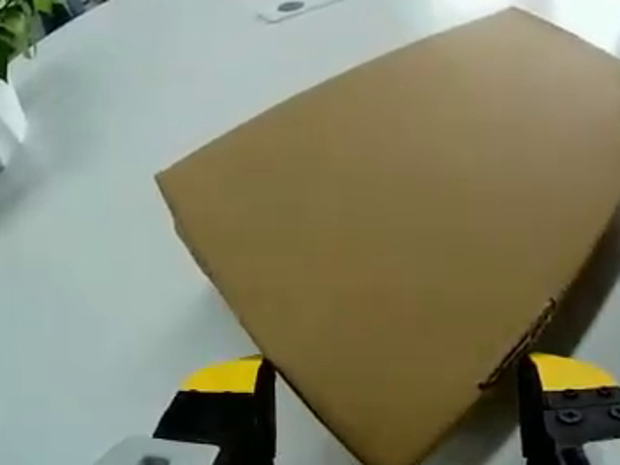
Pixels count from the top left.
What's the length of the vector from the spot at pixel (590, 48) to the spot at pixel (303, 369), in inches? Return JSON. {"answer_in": 10.9}
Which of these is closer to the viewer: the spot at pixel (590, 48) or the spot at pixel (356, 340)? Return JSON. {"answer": "spot at pixel (356, 340)"}
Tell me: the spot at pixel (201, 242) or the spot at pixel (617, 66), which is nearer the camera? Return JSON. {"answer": "spot at pixel (201, 242)"}
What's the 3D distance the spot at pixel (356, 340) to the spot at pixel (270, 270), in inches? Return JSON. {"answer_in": 1.5}
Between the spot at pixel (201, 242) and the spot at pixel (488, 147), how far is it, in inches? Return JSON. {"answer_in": 4.9}
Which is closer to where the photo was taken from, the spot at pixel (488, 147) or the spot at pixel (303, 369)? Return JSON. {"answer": "spot at pixel (303, 369)"}
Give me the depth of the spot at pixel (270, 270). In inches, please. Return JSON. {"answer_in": 5.0}
